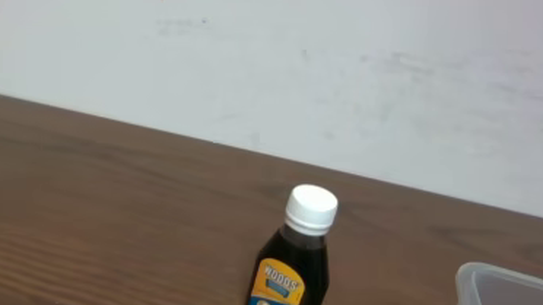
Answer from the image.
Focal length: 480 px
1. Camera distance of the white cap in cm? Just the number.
29
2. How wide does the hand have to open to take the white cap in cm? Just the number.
3
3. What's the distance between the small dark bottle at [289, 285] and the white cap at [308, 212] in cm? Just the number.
5
